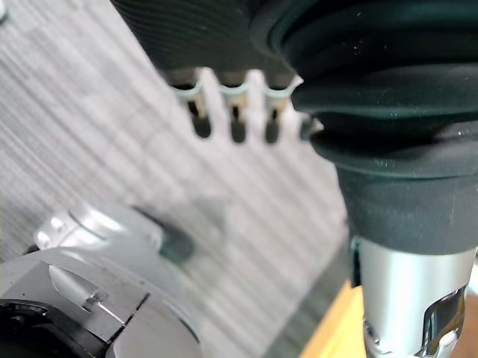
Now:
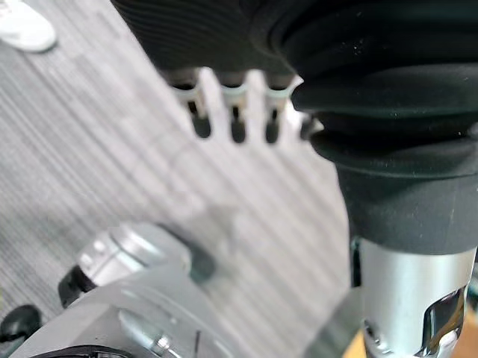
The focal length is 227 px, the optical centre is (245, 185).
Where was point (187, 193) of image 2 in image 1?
[161, 174]
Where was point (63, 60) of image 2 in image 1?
[16, 35]
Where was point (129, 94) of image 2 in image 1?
[91, 70]
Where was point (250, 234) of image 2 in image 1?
[229, 213]
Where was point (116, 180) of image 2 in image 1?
[83, 163]
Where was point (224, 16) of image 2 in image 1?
on the gripper
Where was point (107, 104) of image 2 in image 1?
[67, 82]
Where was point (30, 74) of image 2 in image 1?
out of view
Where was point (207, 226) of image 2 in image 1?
[184, 207]
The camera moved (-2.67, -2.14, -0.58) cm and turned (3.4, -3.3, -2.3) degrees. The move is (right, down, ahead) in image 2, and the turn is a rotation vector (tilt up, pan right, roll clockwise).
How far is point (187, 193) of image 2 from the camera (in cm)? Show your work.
In image 1: (161, 174)
Lens distortion: small
Corrected for the turn = (161, 174) rotated by (-3.4, 3.3, 2.3) degrees = (176, 185)
Disparity in x = 176 - 187 = -11 px
Pixels from centre = 176 - 245 = -69 px
Depth = (focal length × move right - pixels from centre × move ahead) / disparity = (227 × (-2.67) - (-69) × (-0.58)) / (-11) = (-606.09 - 40.02) / (-11) = -646.11 / (-11) = 58.7 cm
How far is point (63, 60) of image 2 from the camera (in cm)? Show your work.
In image 1: (16, 35)
Lens distortion: small
Corrected for the turn = (16, 35) rotated by (-3.4, 3.3, 2.3) degrees = (54, 53)
Disparity in x = 54 - 63 = -9 px, too small to triangulate
Estimated depth ≈ 55.7 cm
